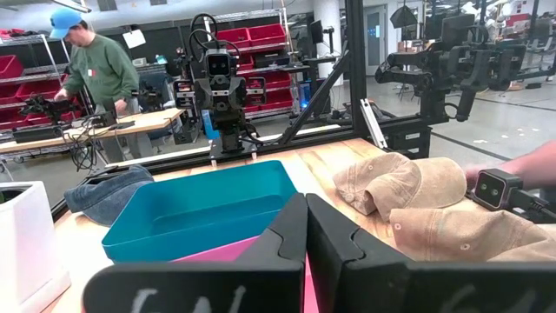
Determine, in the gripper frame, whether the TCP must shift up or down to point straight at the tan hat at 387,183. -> Shift down.
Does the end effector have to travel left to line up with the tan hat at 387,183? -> No.
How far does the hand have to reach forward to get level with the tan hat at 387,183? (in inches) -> 10.6 in along the approach axis.
